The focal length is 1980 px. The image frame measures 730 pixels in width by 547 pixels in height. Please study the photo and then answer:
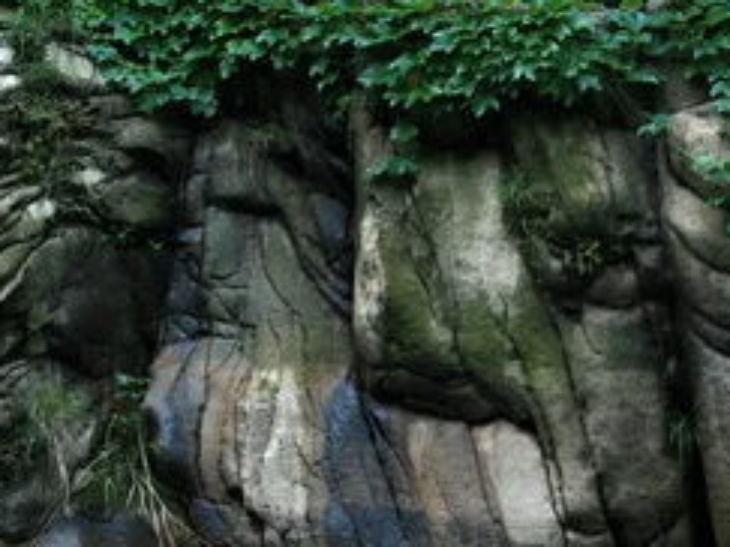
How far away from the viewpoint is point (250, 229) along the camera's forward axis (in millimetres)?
12791

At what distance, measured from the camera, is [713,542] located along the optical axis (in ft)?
38.7

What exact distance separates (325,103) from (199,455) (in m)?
2.40

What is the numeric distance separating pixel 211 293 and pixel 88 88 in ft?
5.01

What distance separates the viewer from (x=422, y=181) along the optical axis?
39.8 ft

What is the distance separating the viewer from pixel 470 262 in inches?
469

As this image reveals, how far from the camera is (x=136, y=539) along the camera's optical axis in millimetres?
11783

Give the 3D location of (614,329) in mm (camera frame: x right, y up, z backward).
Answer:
(1478, -330, -11652)

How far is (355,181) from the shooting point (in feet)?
41.2

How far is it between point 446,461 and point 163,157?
2.80 m

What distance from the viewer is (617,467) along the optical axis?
11.6 m

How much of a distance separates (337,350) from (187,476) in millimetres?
1217

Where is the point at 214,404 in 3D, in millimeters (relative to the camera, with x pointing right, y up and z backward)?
(-919, -803, -12219)

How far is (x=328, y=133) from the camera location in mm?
12807

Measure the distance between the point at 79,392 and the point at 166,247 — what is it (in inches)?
48.2

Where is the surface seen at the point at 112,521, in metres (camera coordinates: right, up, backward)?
(-1.49, -1.47, -11.81)

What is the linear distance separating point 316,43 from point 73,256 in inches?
78.7

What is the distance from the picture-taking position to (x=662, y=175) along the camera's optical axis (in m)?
11.8
